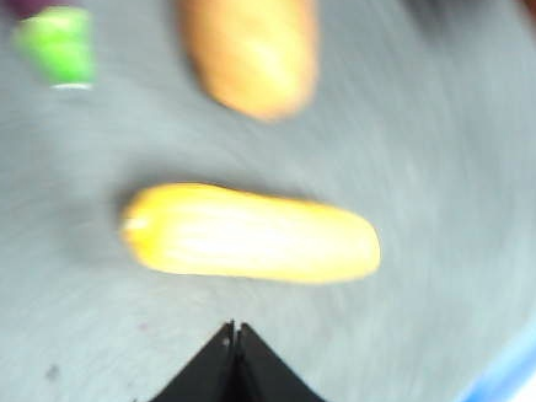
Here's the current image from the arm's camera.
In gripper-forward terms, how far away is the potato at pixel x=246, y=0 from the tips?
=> ~15.4 centimeters
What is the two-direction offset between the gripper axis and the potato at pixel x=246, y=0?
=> Right by 0.5 centimeters / up by 8.0 centimeters
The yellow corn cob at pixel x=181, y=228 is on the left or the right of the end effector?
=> Left
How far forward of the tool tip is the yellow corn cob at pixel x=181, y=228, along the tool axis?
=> ~10.8 centimeters
